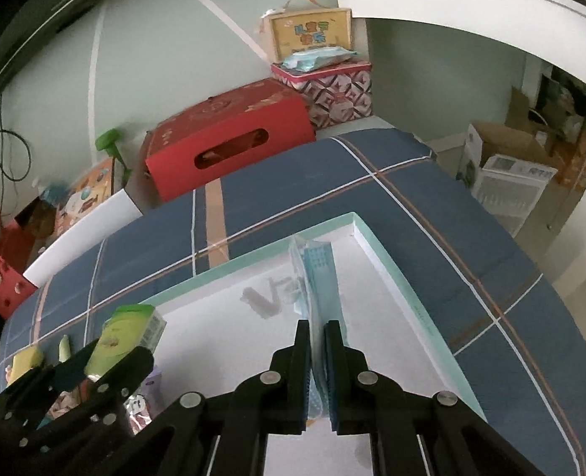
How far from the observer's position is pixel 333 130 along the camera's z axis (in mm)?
566

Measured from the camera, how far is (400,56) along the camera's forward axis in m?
0.67

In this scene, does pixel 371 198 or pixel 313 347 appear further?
pixel 371 198

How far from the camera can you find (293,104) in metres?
0.46

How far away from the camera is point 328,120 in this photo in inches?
22.41

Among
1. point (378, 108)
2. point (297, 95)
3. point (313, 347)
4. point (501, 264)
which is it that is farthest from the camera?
point (378, 108)

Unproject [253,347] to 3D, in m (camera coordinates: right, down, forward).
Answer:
(-0.035, 0.091, 0.201)

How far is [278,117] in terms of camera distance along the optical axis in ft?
1.53

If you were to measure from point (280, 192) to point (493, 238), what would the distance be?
0.841ft

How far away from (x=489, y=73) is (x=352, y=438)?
4.655ft

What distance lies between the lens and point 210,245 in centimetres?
29.3

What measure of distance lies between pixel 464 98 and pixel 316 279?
3.998ft

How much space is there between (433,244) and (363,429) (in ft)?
0.67

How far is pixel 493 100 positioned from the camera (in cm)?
87.4

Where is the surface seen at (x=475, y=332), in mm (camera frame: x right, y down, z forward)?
(146, 74, 159)

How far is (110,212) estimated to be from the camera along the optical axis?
0.40m

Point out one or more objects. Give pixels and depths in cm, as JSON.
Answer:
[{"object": "blue face mask", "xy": [316, 274], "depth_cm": 12.1}]

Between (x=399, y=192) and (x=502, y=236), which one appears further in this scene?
(x=399, y=192)
